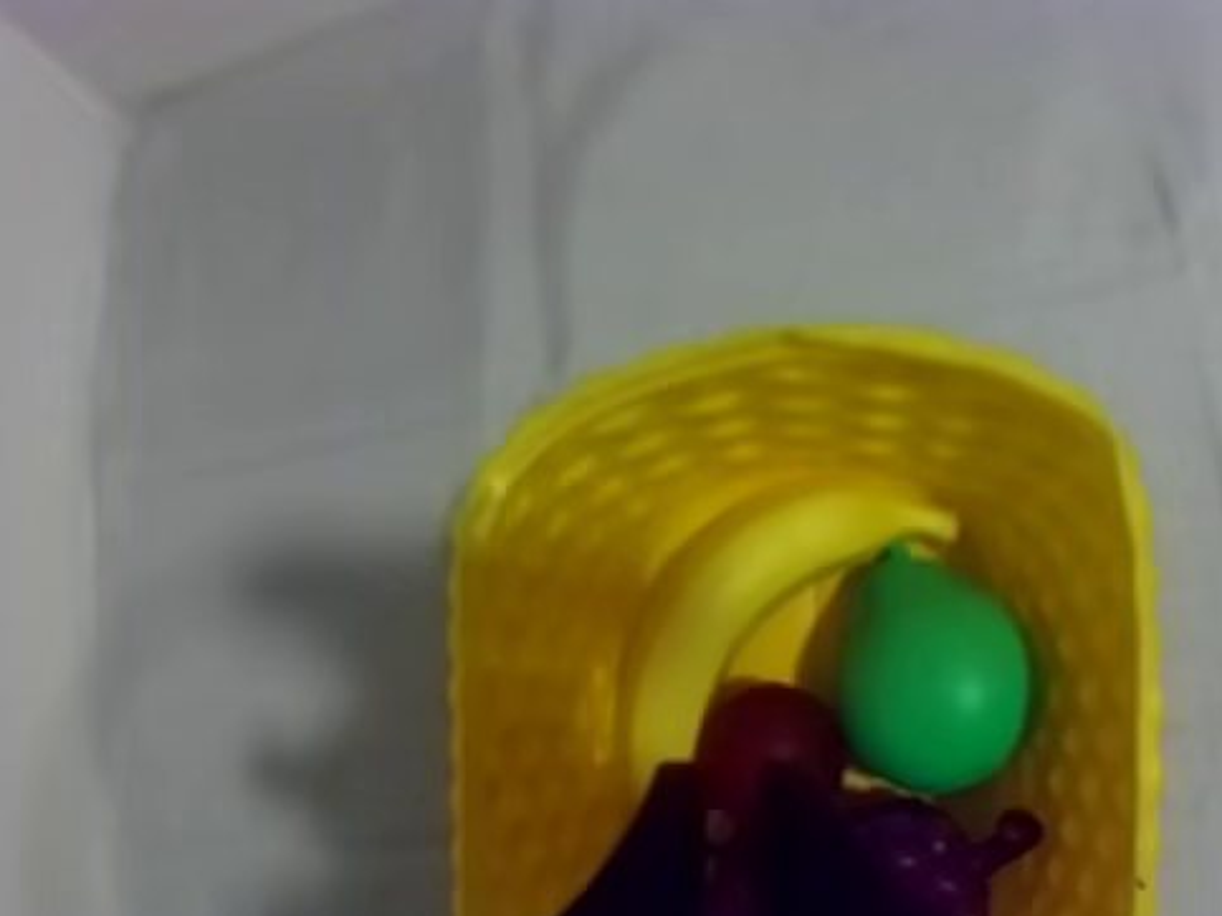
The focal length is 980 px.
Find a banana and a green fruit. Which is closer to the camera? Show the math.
Banana: at (810, 522), depth ≈ 31.6 cm
Green fruit: at (934, 669), depth ≈ 28.0 cm
Comparison: 28.0 < 31.6
Closer to the camera: green fruit
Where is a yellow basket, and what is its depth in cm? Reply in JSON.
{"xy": [894, 403], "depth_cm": 27.9}
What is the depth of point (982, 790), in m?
0.306
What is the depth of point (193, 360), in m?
0.392
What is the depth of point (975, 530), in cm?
30.9
